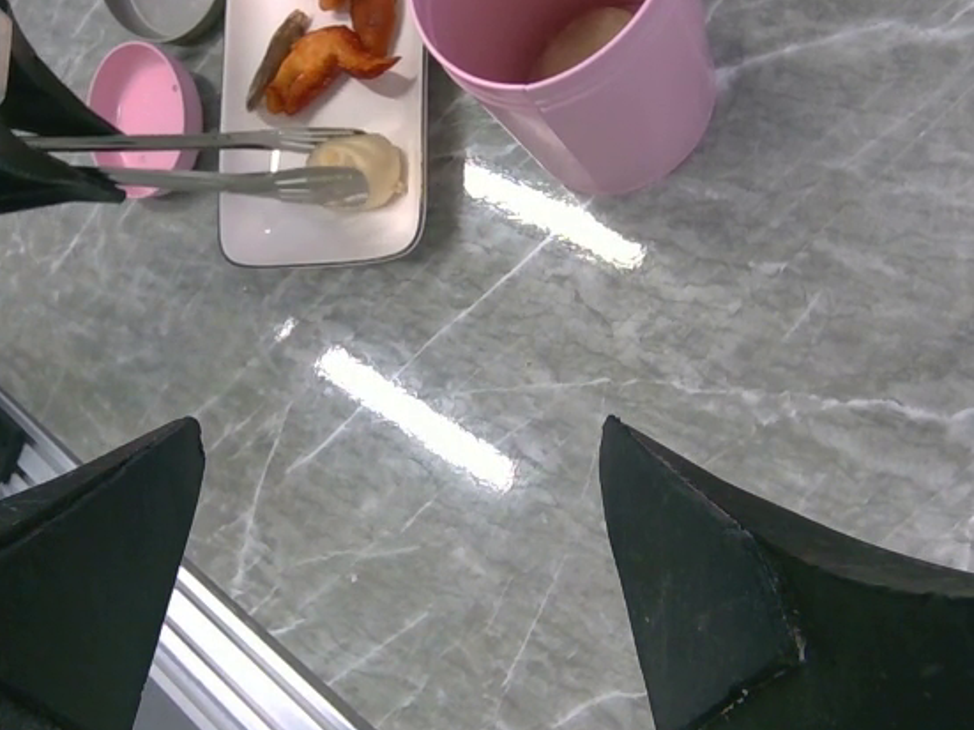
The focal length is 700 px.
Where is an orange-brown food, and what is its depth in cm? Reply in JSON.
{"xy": [327, 52], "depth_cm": 43.9}
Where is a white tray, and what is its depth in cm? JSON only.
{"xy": [264, 234], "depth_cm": 47.1}
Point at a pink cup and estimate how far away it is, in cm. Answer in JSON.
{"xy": [610, 124], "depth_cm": 28.9}
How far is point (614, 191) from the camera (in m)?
0.381
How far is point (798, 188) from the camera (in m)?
0.347
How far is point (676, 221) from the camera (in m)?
0.371
